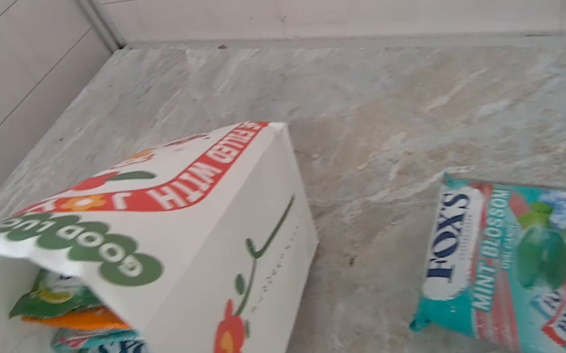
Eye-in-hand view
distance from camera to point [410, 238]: 40.2 centimetres
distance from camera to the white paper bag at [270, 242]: 30.4 centimetres
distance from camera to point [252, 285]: 26.8 centimetres
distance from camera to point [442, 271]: 34.0 centimetres
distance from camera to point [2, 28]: 69.9 centimetres
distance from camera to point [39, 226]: 17.5 centimetres
